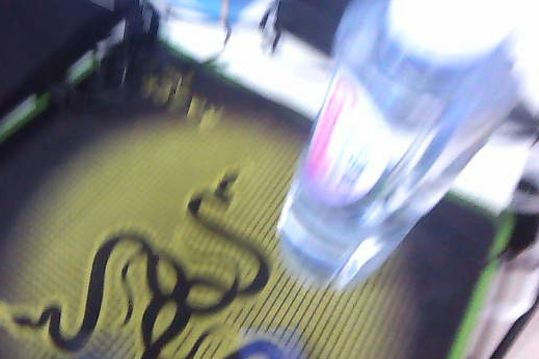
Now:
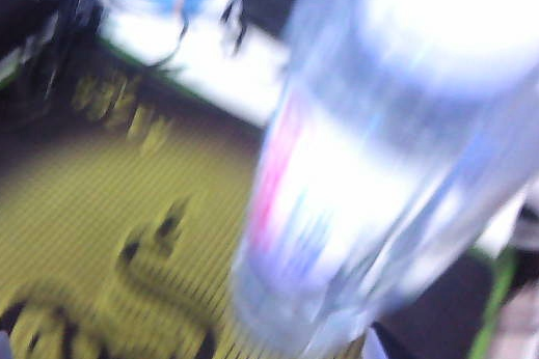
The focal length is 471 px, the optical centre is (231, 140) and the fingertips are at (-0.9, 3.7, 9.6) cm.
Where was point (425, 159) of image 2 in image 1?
[425, 114]
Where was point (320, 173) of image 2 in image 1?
[360, 125]
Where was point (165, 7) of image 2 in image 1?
[212, 17]
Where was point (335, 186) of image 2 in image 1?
[370, 133]
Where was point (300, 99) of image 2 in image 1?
[346, 80]
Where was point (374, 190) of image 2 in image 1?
[395, 135]
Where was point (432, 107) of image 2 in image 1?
[430, 79]
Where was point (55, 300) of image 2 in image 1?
[139, 239]
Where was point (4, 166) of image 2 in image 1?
[90, 140]
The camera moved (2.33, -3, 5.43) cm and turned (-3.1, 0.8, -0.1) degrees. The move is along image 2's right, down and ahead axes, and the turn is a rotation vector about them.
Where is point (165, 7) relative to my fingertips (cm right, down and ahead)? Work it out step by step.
In image 1: (212, 17)
Lens distortion: small
Without the rotation = (212, 17) rotated by (3.1, -0.8, 0.1) degrees = (205, -11)
Disparity in x = 205 - 165 = 40 px
Pixels from centre = 205 - 231 = -26 px
Depth = (focal length × move right - pixels from centre × move ahead) / disparity = (471 × 2.33 - (-26) × 5.43) / 40 = (1097.43 - (-141.18)) / 40 = 1238.61 / 40 = 31.0 cm
Right of the camera = (x - centre x) × depth / focal length = (165 - 231) × 31.0 / 471 = -4.3 cm
Down from the camera = (y - centre y) × depth / focal length = (7 - 140) × 31.0 / 471 = -8.8 cm
From the fingertips = (right, down, depth) - fingertips = (-4.3, -8.8, 31.0) - (-0.9, 3.7, 9.6) = (-3.4, -12.5, 21.4) cm
Is that point where the fingertips would close? no
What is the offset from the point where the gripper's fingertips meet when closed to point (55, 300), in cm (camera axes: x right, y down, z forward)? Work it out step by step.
In image 1: (139, 239)
Lens distortion: small
Without the rotation = (139, 239) rotated by (3.1, -0.8, 0.1) degrees = (133, 213)
Disparity in y = 213 - 300 = -87 px
Pixels from centre = 213 - 140 = 73 px
Depth = (focal length × move down - pixels from centre × move ahead) / disparity = (471 × (-3) - 73 × 5.43) / (-87) = (-1413 - 396.39) / (-87) = -1809.39 / (-87) = 20.8 cm
Right of the camera = (x - centre x) × depth / focal length = (55 - 231) × 20.8 / 471 = -7.8 cm
Down from the camera = (y - centre y) × depth / focal length = (300 - 140) × 20.8 / 471 = 7.1 cm
From the fingertips = (right, down, depth) - fingertips = (-7.8, 7.1, 20.8) - (-0.9, 3.7, 9.6) = (-6.9, 3.4, 11.2) cm
Is that point where the fingertips would close? no
